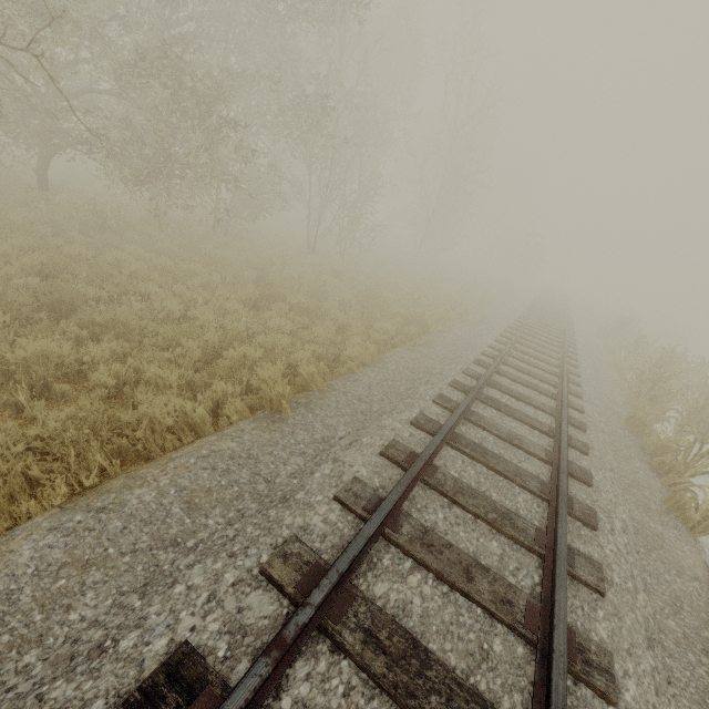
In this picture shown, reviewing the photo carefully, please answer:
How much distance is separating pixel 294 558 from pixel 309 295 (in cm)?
886

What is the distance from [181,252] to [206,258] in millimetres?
1589

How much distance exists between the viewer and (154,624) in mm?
2174

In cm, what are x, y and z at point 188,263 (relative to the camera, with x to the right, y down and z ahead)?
(-468, -258, 1002)

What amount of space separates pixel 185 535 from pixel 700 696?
14.5 feet

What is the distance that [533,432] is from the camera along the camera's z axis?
6.04 meters

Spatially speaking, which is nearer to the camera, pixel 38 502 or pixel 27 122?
pixel 38 502

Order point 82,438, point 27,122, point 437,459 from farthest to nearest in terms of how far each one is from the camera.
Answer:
point 27,122
point 437,459
point 82,438

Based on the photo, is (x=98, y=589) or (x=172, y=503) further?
(x=172, y=503)

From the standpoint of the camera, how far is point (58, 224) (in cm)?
951

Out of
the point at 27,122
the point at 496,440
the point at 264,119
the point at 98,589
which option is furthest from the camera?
the point at 264,119

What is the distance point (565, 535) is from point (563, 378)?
19.7 ft

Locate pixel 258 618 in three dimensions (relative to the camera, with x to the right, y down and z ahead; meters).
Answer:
(-0.64, 1.76, 2.36)

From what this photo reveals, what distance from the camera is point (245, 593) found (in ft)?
8.09

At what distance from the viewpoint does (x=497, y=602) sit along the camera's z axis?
2906 millimetres

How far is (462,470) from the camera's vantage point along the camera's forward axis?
449 centimetres

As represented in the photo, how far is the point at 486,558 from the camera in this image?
3348 mm

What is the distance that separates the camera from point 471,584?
9.78 ft

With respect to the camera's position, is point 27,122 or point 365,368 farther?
point 27,122

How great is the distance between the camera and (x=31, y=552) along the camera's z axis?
2.47m

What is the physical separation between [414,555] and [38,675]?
2.52 m

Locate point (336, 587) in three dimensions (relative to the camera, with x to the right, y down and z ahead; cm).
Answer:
(-13, 171, 260)
